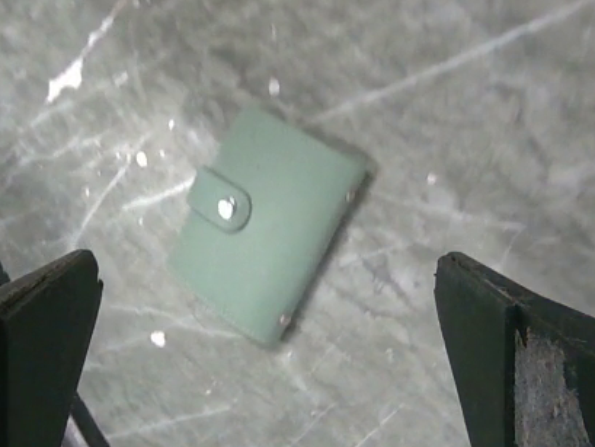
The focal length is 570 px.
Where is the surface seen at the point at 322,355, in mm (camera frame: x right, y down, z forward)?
(12, 67, 297)

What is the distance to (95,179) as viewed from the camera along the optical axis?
35.5 cm

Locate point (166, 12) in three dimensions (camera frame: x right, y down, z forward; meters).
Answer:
(-0.078, -0.126, 0.333)

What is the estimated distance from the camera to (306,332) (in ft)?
0.986

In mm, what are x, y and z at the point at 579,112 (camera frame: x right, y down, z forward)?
(123, -48, 248)

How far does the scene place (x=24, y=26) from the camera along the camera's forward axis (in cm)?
38.0

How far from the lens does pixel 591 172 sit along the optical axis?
24.7 centimetres

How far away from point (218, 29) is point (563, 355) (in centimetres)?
27.9

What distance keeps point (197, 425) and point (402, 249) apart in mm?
155

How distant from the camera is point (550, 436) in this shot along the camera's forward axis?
9.0cm

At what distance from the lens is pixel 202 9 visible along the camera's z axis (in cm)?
32.3

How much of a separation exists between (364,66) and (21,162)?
0.244 metres

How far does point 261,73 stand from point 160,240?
11.3 centimetres

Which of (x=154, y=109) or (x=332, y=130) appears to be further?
(x=154, y=109)

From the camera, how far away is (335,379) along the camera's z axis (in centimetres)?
29.5

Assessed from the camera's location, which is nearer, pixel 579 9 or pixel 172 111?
pixel 579 9

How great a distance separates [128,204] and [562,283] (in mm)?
240

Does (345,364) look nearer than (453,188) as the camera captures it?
No

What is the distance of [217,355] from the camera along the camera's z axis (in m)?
0.321

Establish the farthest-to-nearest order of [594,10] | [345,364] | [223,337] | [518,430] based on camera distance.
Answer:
[223,337], [345,364], [594,10], [518,430]

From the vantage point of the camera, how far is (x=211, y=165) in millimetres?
311

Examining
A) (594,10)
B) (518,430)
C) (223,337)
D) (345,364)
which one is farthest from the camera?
(223,337)

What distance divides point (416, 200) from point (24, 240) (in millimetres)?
263
